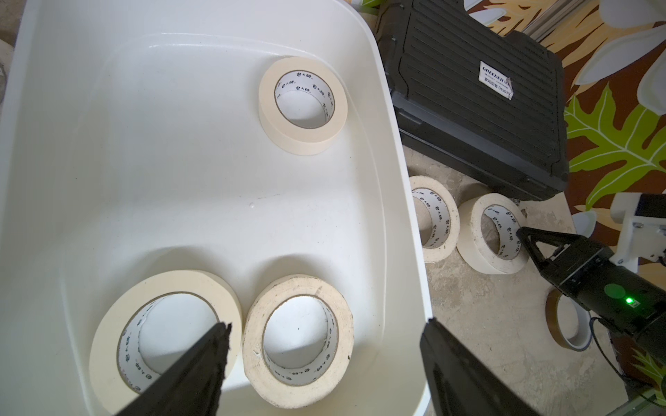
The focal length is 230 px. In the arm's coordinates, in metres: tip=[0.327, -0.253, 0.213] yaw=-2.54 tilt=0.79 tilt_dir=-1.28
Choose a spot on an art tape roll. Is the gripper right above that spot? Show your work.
Art tape roll: pixel (304, 133)
Going straight down, the gripper lands at: (283, 299)
Error right in the image: about 0.014 m
Error up in the image: about 0.182 m
Image right, in the arm's axes = (cos(yaw), sin(yaw)) = (cos(-2.54), sin(-2.54)) = (-0.824, -0.566)
Image up, in the arm's axes = (-sin(yaw), cos(yaw)) = (0.566, -0.824)
Move = error right * image right + error up * image up = 0.014 * (-0.824, -0.566) + 0.182 * (0.566, -0.824) = (0.091, -0.158) m
Goal = tip + move = (0.327, -0.253) + (0.091, -0.158) = (0.418, -0.411) m
Length of the move = sqrt(0.091^2 + (-0.158)^2) = 0.182 m
Lined up (within 0.02 m)? 0.182 >= 0.02, so no
